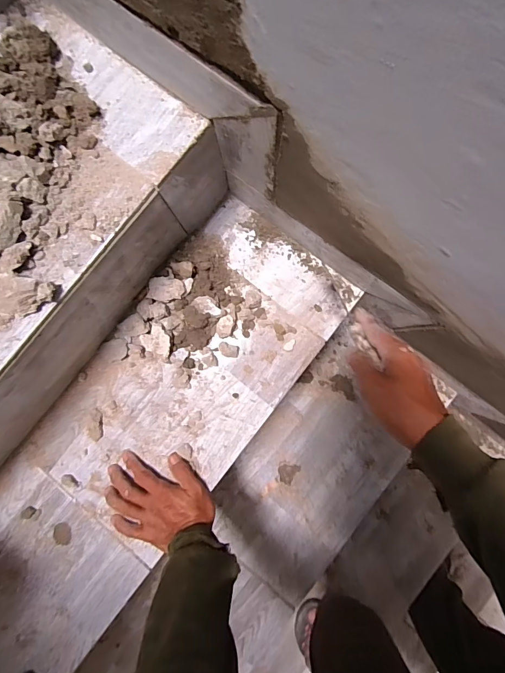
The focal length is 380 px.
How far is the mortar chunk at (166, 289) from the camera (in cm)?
54.1
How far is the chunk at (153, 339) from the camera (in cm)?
54.1
